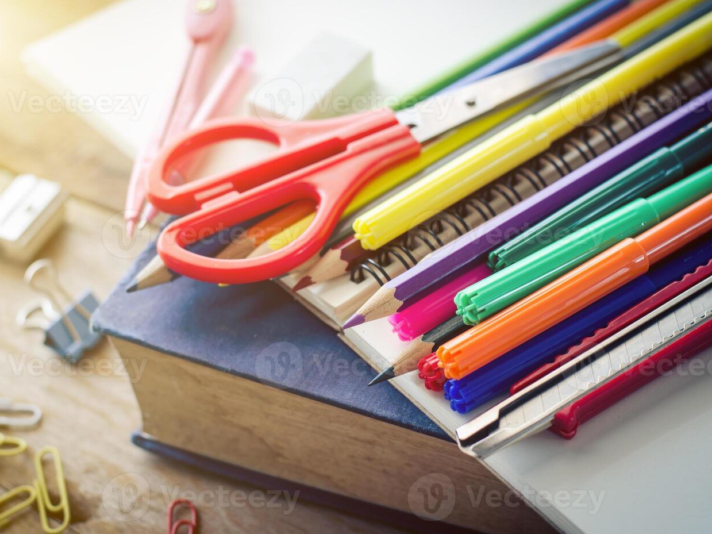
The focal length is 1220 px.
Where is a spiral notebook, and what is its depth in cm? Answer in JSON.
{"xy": [505, 193], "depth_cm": 35.0}
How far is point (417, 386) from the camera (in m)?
0.326
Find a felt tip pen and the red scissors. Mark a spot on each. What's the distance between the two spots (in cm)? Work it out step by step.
Felt tip pen: pixel (572, 329), depth ≈ 31.8 cm
Red scissors: pixel (321, 164), depth ≈ 35.3 cm
Gap in the image plane ≈ 8.0 cm
Depth gap = 35.3 - 31.8 = 3.5 cm
Distance = √(gap in the image plane² + depth gap²) = √(8.0² + 3.5²) = 8.7 cm
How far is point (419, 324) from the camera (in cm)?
32.6
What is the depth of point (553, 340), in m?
0.317
